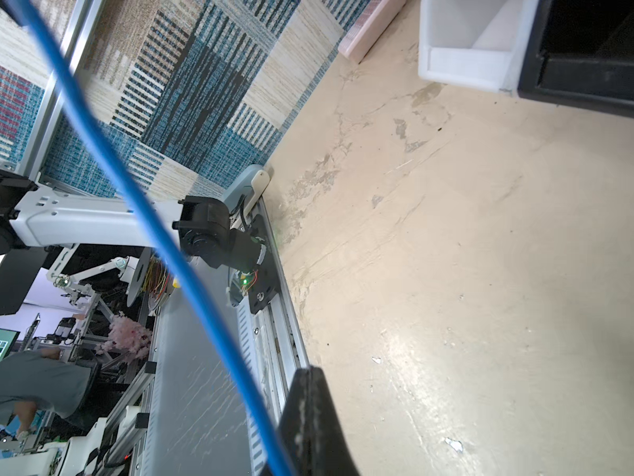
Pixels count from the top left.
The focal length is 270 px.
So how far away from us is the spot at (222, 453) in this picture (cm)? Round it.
~37 cm
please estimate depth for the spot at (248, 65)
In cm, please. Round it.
~59 cm
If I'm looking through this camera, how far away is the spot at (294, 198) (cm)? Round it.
~49 cm
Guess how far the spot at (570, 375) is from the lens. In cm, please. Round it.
~16 cm
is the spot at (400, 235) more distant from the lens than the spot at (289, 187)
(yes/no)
no
